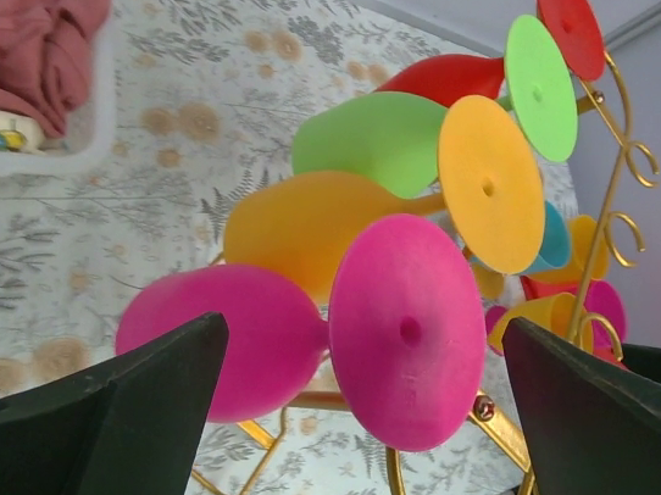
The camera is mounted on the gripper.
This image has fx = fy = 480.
| the white basket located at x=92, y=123 offset left or right of the fingertips | Left by 0.197 m. |
| the red cloth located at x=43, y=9 lateral side vs the fingertips | Left. |
| required lateral move for the gold rack leg located at x=267, y=444 | Left. |
| the white basket distance from lens | 0.341 m. |
